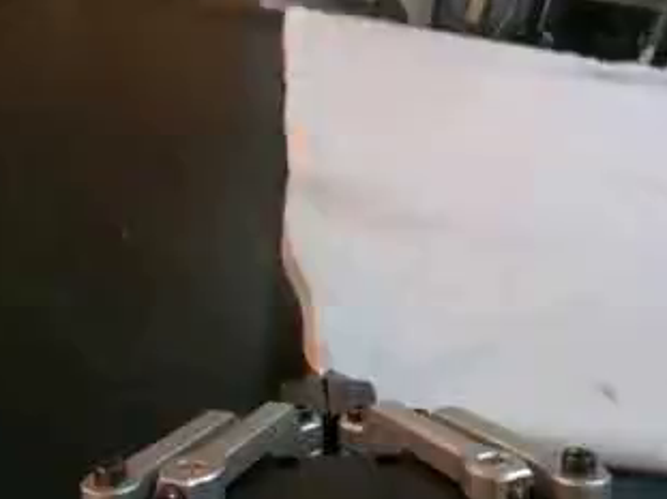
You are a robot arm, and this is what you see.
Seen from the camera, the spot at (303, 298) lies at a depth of 0.29 m.
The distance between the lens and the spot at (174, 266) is 0.29 m.
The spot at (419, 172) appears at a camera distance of 0.40 m.
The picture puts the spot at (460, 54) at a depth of 0.60 m.
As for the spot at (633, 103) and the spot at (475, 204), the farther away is the spot at (633, 103).
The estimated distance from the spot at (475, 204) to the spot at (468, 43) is 0.31 m.
